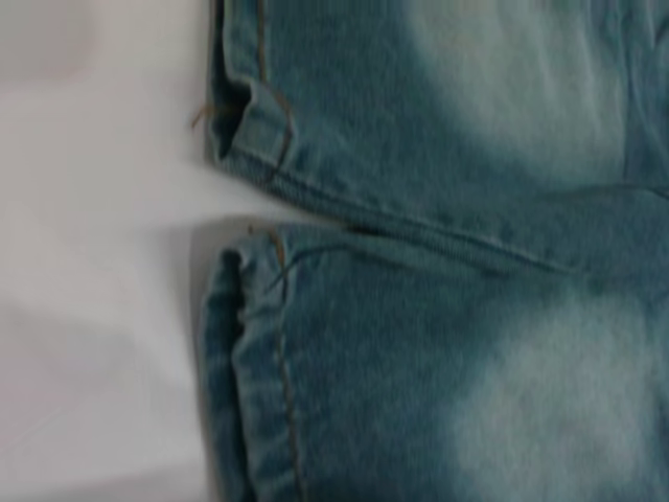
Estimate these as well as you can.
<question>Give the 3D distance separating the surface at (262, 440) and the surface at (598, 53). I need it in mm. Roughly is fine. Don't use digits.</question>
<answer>Two hundred eighty-four millimetres</answer>
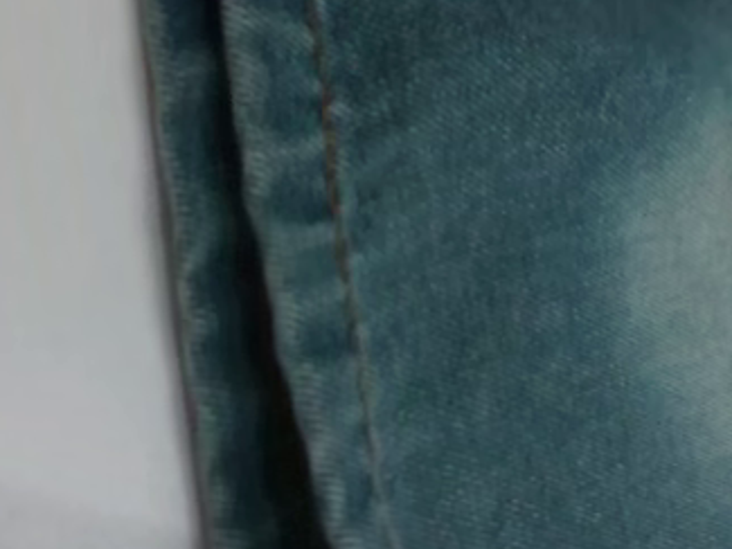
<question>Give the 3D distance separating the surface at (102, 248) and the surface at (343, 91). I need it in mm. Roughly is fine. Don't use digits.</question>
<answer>Forty-three millimetres</answer>
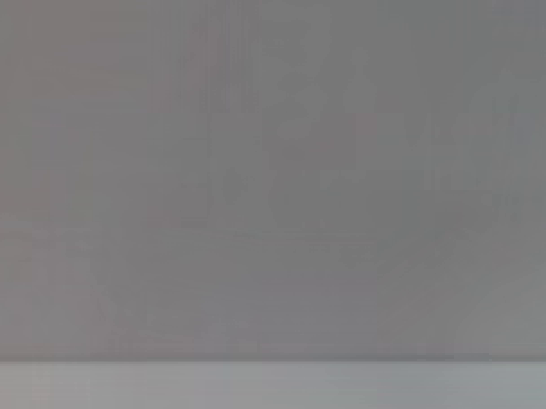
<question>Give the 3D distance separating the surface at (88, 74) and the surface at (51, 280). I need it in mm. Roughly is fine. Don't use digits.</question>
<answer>Seventy-five millimetres</answer>
